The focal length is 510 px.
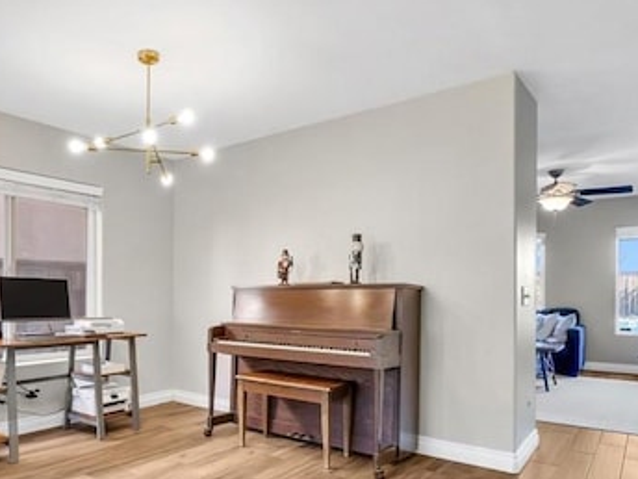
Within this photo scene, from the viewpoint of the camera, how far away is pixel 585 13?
304 cm

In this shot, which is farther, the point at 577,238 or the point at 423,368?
the point at 577,238

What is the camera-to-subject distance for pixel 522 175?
3.83 metres

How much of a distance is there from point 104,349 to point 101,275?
0.69 m

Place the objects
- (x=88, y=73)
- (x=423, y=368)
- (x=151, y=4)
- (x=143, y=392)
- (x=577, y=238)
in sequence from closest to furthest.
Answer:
(x=151, y=4)
(x=88, y=73)
(x=423, y=368)
(x=143, y=392)
(x=577, y=238)

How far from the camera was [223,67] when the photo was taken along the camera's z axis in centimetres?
332

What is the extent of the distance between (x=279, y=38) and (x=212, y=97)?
3.07 feet

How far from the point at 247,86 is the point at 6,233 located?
89.0 inches

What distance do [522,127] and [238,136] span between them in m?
2.26

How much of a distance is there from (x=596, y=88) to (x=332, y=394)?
280 centimetres

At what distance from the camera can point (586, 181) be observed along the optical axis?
23.3 ft

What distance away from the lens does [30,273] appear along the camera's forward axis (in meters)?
4.03

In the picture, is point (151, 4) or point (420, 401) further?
point (420, 401)

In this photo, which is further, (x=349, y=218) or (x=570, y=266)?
(x=570, y=266)

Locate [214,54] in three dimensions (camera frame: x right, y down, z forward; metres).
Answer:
(-0.65, -1.09, 3.13)

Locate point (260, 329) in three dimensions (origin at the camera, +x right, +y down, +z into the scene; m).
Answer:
(-0.47, 0.70, 3.90)

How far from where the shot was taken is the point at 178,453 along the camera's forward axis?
3.38 m

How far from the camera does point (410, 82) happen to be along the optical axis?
375cm

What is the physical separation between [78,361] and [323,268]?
7.55 feet

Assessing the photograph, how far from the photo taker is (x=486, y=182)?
146 inches

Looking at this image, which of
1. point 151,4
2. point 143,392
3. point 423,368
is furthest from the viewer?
point 143,392

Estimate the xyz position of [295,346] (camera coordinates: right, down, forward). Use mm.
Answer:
(-184, 773, 3667)

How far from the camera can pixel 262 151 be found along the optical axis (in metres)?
4.79
